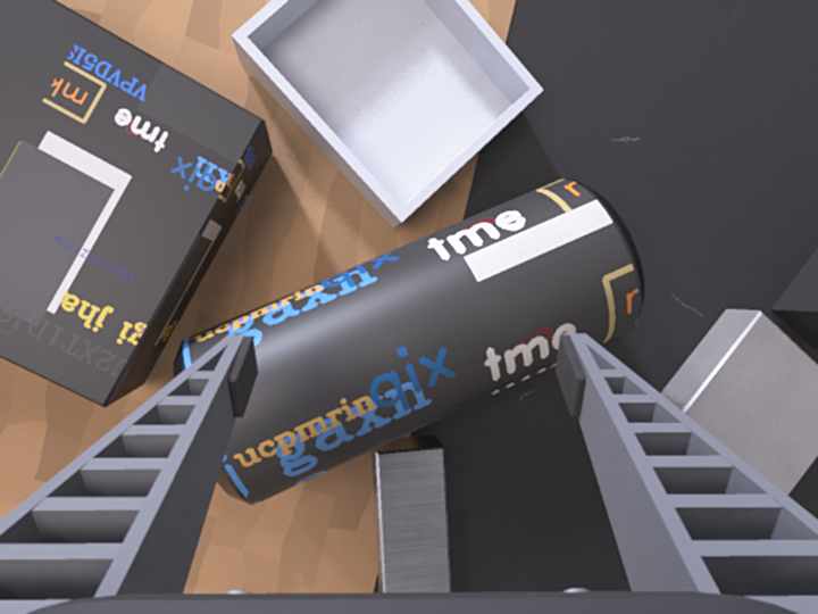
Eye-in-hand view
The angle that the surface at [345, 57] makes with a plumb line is 90 degrees.
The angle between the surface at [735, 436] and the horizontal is 0 degrees.
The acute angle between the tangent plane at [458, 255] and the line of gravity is 46 degrees.
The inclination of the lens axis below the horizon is 81 degrees.
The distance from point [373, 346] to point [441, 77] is 10 centimetres.
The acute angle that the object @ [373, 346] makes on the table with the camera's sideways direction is 23 degrees.
